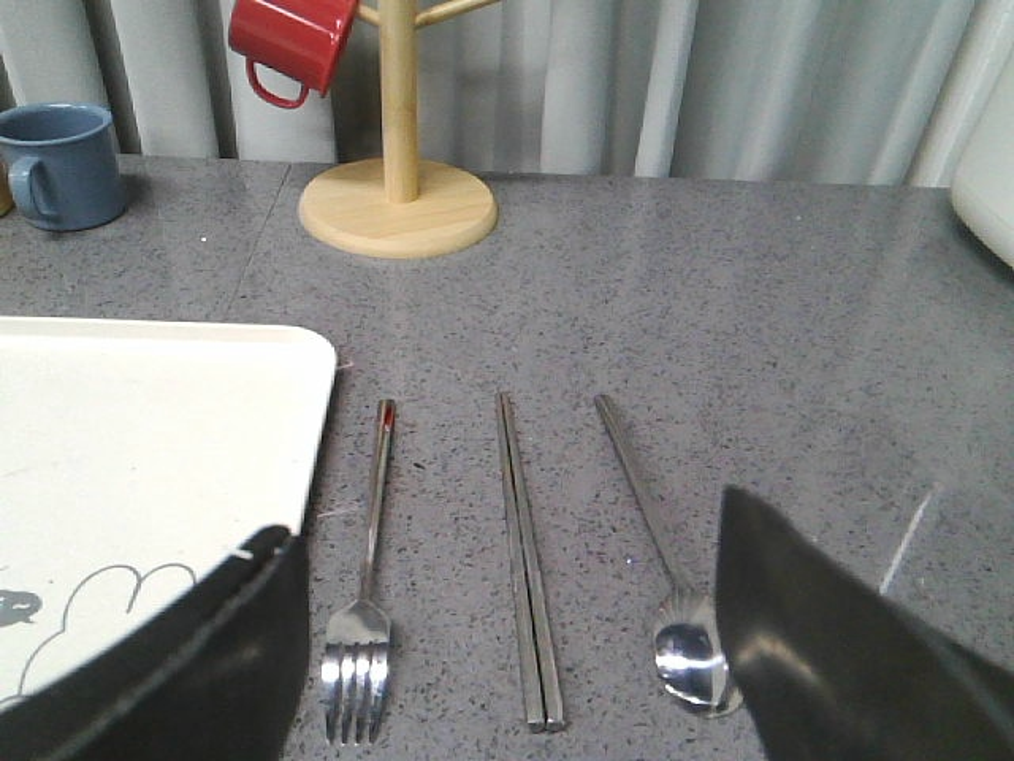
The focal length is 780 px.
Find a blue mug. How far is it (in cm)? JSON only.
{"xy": [57, 151], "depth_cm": 51.2}
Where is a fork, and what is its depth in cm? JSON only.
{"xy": [354, 666], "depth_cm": 29.3}
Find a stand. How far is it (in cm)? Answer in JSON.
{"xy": [392, 206], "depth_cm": 58.0}
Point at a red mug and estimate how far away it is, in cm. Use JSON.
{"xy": [297, 38], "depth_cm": 50.4}
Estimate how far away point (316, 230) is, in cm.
55.9
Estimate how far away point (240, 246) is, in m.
0.544
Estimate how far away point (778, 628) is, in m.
0.096
